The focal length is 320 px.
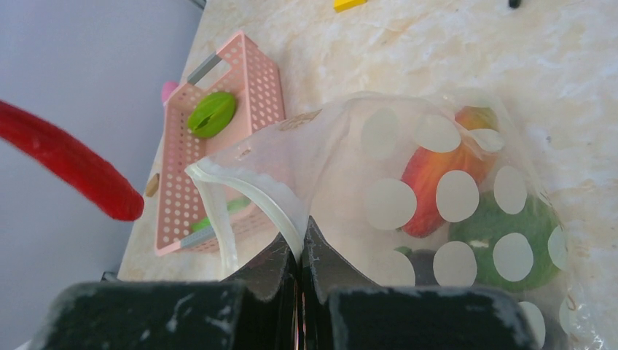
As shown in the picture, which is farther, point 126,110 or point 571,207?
point 126,110

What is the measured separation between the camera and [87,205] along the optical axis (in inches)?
26.65

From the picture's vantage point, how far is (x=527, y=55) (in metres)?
0.288

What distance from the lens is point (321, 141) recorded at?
7.26 inches

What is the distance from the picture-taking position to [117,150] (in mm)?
713

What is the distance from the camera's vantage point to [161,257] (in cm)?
58.5

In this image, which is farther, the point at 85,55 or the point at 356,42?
the point at 85,55

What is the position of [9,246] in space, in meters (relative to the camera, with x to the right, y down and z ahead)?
(-0.564, 0.130, 0.585)

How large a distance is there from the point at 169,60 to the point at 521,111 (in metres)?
0.782

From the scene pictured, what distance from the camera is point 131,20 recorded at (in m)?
0.718

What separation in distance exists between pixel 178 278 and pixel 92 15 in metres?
0.583

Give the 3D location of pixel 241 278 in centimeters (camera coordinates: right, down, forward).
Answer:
(-1.7, 2.5, 7.7)

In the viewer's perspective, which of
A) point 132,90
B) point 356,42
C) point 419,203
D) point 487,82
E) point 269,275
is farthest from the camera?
point 132,90

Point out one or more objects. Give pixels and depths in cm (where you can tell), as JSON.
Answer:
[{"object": "zip-top bag", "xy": [408, 168], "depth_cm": 18.4}, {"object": "red chili", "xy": [65, 153], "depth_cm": 19.8}, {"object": "zipper", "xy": [248, 191]}]

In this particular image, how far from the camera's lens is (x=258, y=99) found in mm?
424

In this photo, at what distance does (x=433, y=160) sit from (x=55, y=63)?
75.5cm

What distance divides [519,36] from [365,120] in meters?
0.217

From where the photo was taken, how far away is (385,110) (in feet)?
0.666
